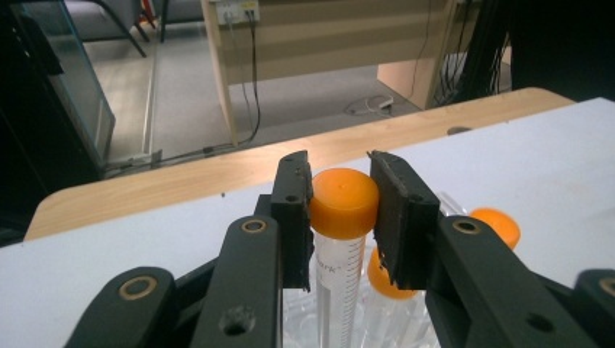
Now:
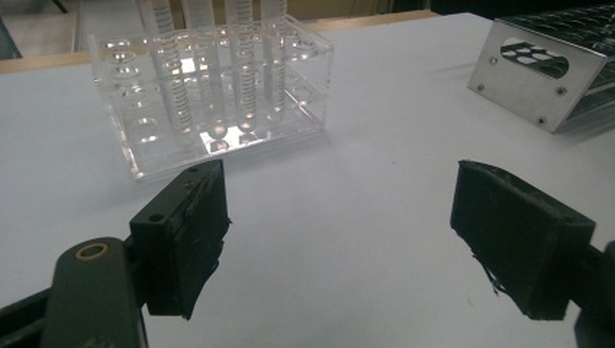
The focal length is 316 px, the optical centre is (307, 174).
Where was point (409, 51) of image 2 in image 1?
[552, 173]
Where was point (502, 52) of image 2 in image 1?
out of view
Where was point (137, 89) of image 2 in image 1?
out of view
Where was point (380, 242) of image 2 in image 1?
out of view
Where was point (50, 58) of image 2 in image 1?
[149, 176]
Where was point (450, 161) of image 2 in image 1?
out of view
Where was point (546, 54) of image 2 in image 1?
out of view
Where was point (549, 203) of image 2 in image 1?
on the gripper
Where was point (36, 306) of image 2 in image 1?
on the gripper
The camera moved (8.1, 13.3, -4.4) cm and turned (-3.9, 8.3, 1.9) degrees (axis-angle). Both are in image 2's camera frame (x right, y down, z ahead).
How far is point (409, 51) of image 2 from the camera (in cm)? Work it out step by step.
In image 1: (552, 173)
Lens distortion: small
With the camera's turn undone = (552, 173) rotated by (3.9, -8.3, -1.9) degrees = (486, 146)
Shift in y = 146 − 51 = 95 px
Pixels from centre = 146 − 174 = -28 px
Depth = (focal length × move down − pixels from centre × move ahead) / shift = (316 × 13.3 − (-28) × (-4.4)) / 95 = (4202.8 − 123.2) / 95 = 4079.6 / 95 = 42.9 cm
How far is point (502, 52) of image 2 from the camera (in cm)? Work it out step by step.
In image 1: out of view, so can't triangulate
Depth ≈ 31.3 cm
